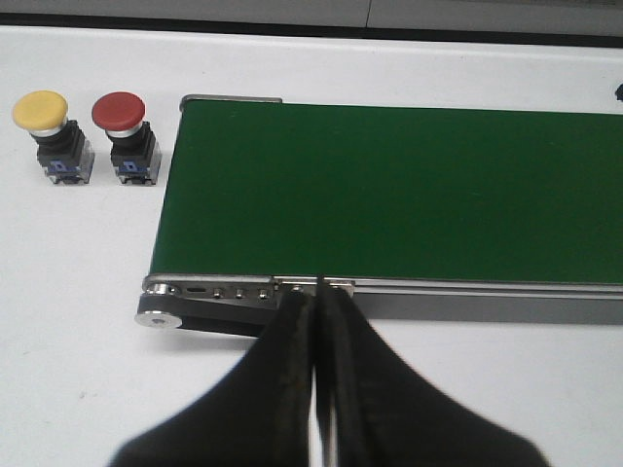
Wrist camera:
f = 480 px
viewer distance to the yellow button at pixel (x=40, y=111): 14 inches.
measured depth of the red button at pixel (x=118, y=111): 14 inches.
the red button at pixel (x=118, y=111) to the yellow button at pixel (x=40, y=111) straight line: 2 inches.
